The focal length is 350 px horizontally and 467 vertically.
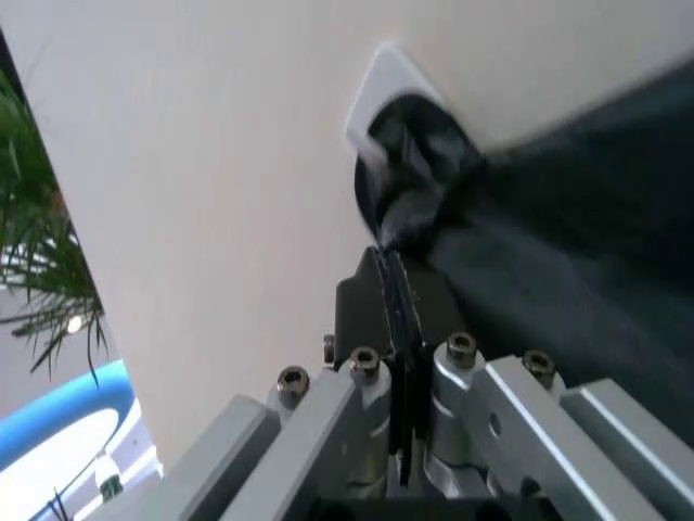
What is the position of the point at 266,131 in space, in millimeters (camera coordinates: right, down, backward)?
(-61, -75, -268)

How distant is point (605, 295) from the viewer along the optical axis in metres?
0.140

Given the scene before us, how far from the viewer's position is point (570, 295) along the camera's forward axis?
5.69 inches

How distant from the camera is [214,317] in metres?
0.366

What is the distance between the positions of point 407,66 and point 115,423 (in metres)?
5.053

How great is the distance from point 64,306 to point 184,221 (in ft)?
4.166

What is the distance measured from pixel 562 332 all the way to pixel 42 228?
4.407 feet

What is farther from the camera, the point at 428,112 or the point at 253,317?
the point at 253,317

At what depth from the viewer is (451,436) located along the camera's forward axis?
9.4 cm

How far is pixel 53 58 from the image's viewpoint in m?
0.594

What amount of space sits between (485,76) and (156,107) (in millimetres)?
351

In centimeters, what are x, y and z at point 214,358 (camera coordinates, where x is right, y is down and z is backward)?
(-14.3, 7.7, -38.1)

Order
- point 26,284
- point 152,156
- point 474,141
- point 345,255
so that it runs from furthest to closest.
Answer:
point 26,284
point 152,156
point 345,255
point 474,141

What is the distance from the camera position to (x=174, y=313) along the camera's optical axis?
42.8 centimetres

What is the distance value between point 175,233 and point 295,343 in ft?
0.657

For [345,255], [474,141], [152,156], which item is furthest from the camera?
[152,156]

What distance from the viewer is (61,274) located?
3.854ft

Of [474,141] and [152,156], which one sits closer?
[474,141]

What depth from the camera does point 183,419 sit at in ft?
1.524

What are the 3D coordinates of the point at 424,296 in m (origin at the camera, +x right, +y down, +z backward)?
(0.027, 0.008, -0.119)

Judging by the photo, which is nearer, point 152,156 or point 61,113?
point 152,156

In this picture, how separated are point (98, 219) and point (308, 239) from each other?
0.483m

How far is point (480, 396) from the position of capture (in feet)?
0.272
